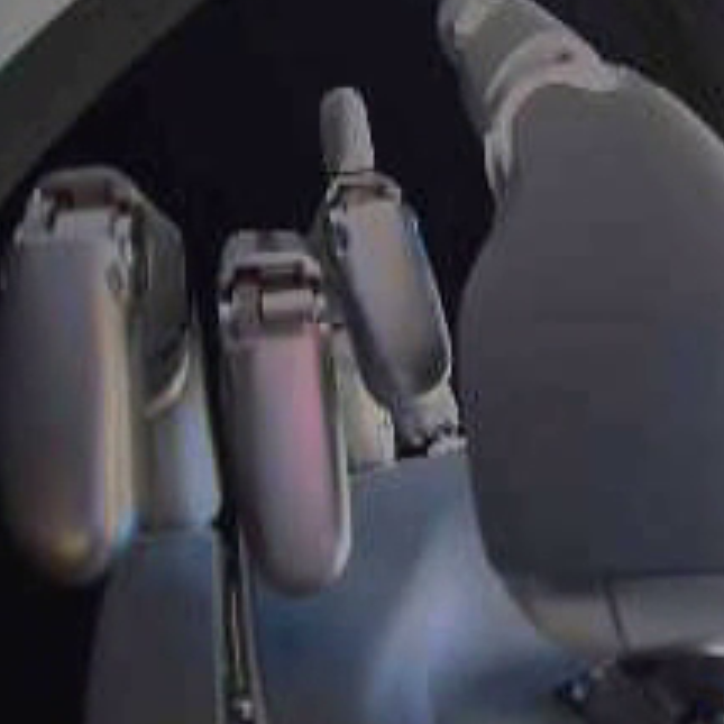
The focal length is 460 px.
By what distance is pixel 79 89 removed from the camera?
250 millimetres

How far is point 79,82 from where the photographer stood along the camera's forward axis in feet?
0.805

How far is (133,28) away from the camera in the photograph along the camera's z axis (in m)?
0.255

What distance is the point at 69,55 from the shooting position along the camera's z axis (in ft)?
0.727

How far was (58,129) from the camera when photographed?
25.8 cm
